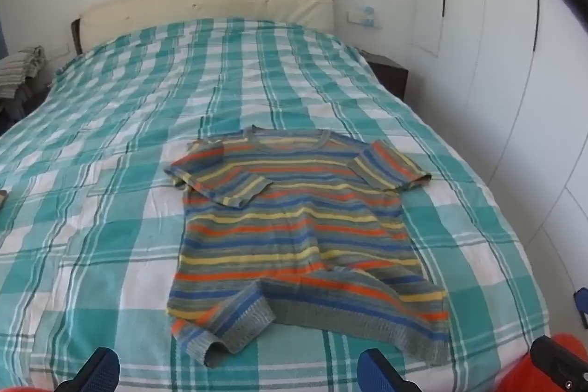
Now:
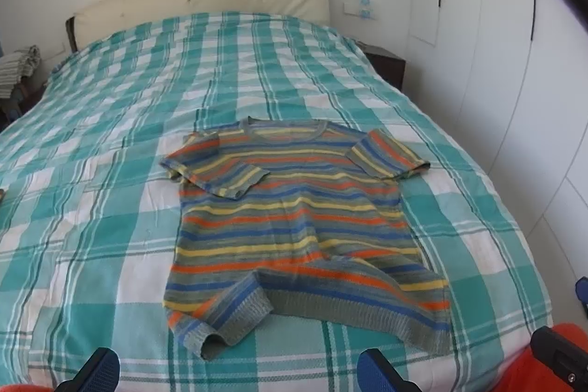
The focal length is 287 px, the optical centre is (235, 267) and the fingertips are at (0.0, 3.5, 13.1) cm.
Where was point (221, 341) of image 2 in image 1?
[224, 349]
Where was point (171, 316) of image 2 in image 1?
[174, 323]
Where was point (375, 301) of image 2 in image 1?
[376, 312]
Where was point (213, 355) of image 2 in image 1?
[216, 362]
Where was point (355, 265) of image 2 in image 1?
[356, 276]
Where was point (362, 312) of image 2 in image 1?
[362, 322]
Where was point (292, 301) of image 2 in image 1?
[294, 310]
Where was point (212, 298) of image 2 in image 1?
[216, 306]
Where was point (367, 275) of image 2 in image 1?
[367, 286]
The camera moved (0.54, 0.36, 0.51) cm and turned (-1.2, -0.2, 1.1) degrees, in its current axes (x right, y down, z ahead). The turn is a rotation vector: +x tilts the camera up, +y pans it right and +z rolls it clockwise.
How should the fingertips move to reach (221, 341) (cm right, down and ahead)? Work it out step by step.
In image 1: (224, 349)
Lens distortion: small
Corrected for the turn = (224, 349) rotated by (1.2, 0.2, -1.1) degrees = (227, 343)
Shift in x = 227 − 221 = 6 px, too small to triangulate
Depth by eye ≈ 29.4 cm
Right of the camera = (x − centre x) × depth / focal length = (221 − 235) × 29.4 / 287 = -1.4 cm
Down from the camera = (y − centre y) × depth / focal length = (341 − 267) × 29.4 / 287 = 7.6 cm
Offset = (right, down, depth) − fingertips = (-1.4, 7.6, 29.4) − (0.0, 3.5, 13.1) = (-1.4, 4.1, 16.3) cm
Would closing now pinch that exact spot? no
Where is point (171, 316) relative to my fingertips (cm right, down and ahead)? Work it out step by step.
In image 1: (174, 323)
Lens distortion: small
Corrected for the turn = (174, 323) rotated by (1.2, 0.2, -1.1) degrees = (176, 318)
Shift in x = 176 − 171 = 5 px, too small to triangulate
Depth by eye ≈ 31.1 cm
Right of the camera ≈ -7.2 cm
Down from the camera ≈ 5.4 cm
Offset = (right, down, depth) − fingertips = (-7.2, 5.4, 31.1) − (0.0, 3.5, 13.1) = (-7.2, 1.9, 18.0) cm
Would closing now pinch that exact spot? no
